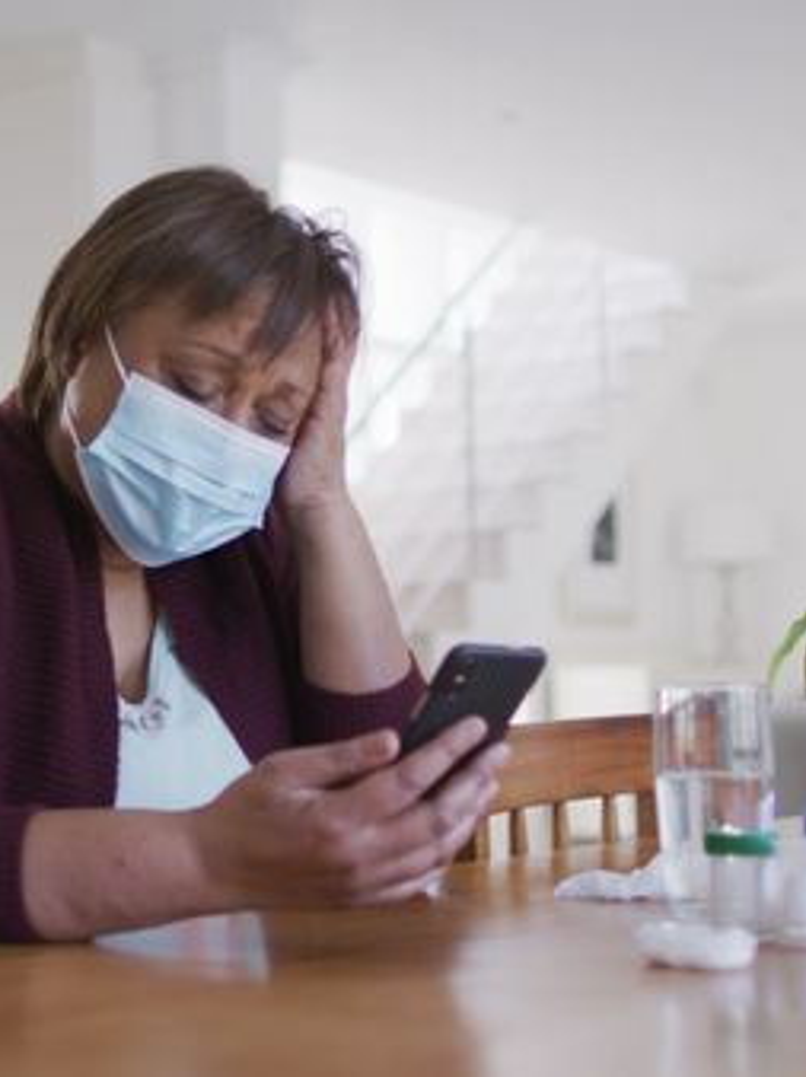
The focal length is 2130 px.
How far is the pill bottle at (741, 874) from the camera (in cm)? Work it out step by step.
Edges: (755, 829), (755, 934)
True span ≈ 5.9 cm
Span in the image = 934 − 829 = 105 px
Depth = focal length × true span ÷ span in the image = 2130 × 5.9 ÷ 105 = 119.7 cm
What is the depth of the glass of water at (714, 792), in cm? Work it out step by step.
Edges: (694, 685), (704, 899)
True span ≈ 13.5 cm
Span in the image = √((704 − 694)² + (899 − 685)²) = 214 px
Depth = focal length × true span ÷ span in the image = 2130 × 13.5 ÷ 214 = 134.4 cm
